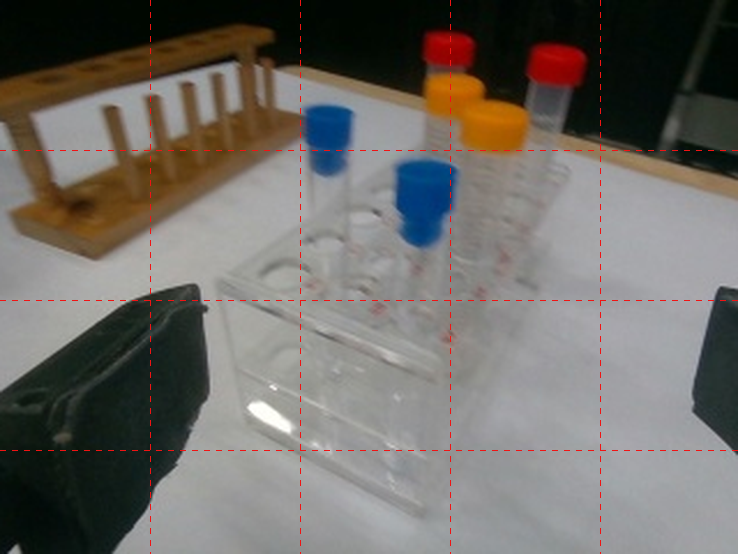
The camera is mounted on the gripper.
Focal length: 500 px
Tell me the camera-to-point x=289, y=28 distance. 148.0 cm
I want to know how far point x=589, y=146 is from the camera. 51.0 cm
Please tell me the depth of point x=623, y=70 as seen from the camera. 188.5 cm
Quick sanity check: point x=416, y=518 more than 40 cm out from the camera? no
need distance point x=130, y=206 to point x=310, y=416 21.1 cm
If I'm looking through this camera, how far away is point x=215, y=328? 25.2 cm
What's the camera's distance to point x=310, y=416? 18.3 cm
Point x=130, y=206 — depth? 32.1 cm
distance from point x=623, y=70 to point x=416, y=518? 216.2 cm
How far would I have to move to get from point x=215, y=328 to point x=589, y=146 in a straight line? 43.1 cm
